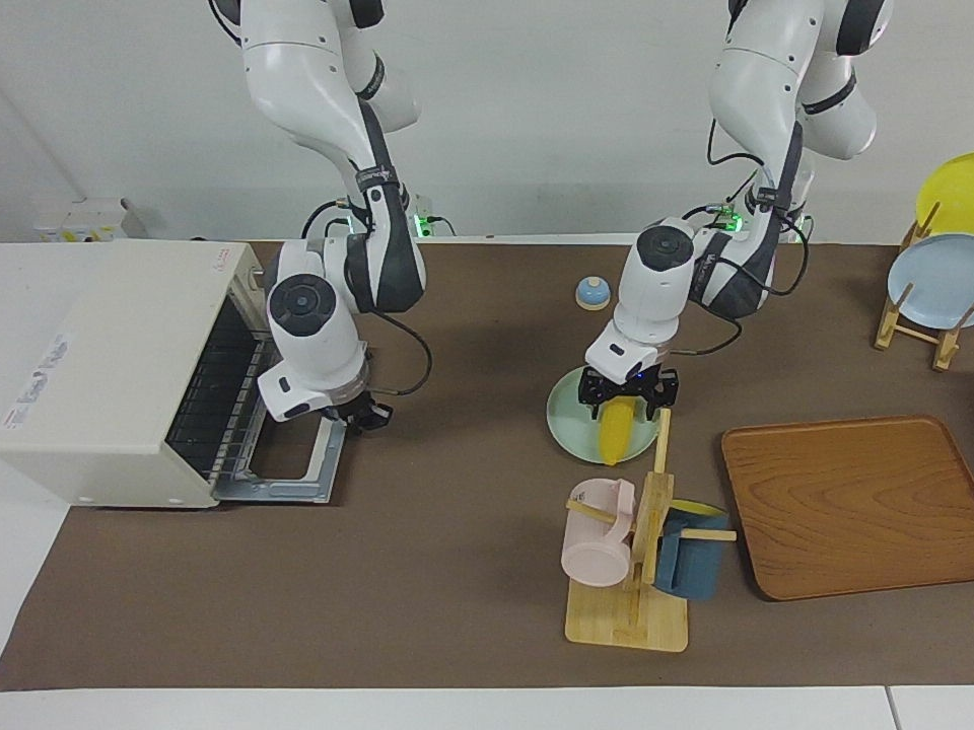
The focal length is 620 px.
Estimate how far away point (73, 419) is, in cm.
76.0
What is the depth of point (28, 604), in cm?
82.6
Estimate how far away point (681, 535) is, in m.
0.67
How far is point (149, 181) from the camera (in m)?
1.81
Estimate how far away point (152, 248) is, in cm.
93.2
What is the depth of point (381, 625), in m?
0.83
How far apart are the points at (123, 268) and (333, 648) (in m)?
0.62
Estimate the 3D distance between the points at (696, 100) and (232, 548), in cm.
149.0
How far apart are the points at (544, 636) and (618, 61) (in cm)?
136.8
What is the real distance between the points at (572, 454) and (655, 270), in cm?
35.9
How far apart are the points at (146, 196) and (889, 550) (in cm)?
210.9
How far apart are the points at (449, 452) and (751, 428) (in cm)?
47.8
